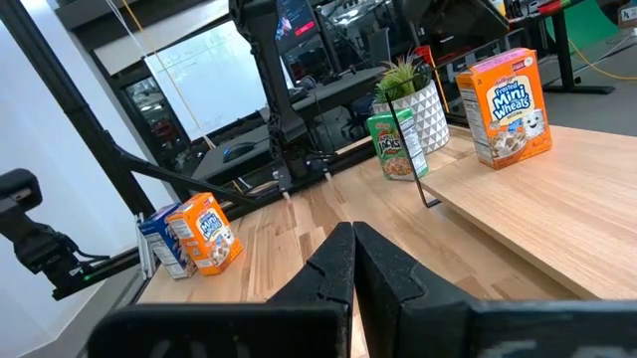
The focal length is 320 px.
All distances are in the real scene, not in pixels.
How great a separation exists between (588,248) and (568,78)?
3309mm

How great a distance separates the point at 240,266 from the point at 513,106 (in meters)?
0.463

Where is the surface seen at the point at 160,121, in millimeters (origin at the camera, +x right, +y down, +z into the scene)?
(-1408, -510, 2772)

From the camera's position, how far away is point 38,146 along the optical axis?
241.8 cm

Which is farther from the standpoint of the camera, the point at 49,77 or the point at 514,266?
the point at 49,77

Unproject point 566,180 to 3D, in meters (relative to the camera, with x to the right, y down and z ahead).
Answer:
(0.246, 0.000, 0.324)

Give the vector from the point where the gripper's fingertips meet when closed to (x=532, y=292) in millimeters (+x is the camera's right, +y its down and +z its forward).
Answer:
(173, 80, 172)

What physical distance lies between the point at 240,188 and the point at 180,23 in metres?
2.331

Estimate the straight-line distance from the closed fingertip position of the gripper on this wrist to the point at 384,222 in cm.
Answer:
39.3

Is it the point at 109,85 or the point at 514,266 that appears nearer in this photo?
the point at 514,266

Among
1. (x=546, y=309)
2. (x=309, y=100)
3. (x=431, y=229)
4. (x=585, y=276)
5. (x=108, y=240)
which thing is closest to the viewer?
(x=546, y=309)

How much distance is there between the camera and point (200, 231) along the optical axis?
0.533 m

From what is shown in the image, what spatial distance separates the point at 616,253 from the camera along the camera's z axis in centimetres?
23.0

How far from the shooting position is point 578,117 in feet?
7.441

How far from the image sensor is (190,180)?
755 millimetres

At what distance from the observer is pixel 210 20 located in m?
2.707

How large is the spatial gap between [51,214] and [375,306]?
3099 millimetres

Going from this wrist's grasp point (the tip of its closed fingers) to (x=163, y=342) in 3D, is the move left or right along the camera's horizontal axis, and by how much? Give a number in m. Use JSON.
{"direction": "left", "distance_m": 0.028}

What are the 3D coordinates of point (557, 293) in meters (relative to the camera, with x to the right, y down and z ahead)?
(0.197, 0.095, 0.270)

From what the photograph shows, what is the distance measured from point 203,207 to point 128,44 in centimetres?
287.7

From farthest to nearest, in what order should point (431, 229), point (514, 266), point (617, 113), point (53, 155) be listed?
1. point (53, 155)
2. point (617, 113)
3. point (431, 229)
4. point (514, 266)

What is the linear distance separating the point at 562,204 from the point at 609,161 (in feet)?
0.278

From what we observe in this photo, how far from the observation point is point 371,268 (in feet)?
0.254

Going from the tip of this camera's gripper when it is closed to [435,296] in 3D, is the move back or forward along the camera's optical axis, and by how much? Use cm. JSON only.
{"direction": "back", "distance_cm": 4.9}

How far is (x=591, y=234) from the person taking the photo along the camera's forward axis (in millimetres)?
254

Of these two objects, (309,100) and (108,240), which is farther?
(108,240)

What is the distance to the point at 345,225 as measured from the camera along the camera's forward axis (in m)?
0.102
